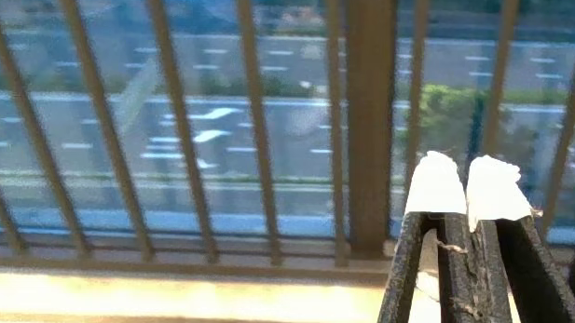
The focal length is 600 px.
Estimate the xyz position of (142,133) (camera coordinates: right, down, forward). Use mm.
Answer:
(-243, -47, 1127)

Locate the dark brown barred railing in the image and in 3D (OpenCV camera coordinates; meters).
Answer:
[363,48], at (0.118, -0.171, 0.924)

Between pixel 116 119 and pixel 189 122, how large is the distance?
0.12m

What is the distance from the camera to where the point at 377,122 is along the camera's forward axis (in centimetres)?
100.3

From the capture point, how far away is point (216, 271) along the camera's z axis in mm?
1237

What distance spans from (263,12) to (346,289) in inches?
22.15

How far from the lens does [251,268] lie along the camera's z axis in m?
1.21

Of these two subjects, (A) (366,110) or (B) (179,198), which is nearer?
(A) (366,110)

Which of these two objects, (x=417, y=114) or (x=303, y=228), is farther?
(x=303, y=228)

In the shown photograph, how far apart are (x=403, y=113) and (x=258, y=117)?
9.45 inches

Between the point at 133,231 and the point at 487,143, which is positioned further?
the point at 133,231

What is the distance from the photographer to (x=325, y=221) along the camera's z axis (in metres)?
1.19

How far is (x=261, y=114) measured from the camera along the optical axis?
102.6 cm

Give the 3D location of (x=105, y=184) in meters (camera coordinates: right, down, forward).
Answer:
(-0.329, 0.045, 1.221)

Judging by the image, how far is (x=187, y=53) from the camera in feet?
3.28

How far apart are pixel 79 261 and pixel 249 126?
48.5 cm

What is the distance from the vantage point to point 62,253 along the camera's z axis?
131.1 centimetres

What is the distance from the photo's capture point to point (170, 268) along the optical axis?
4.125 ft
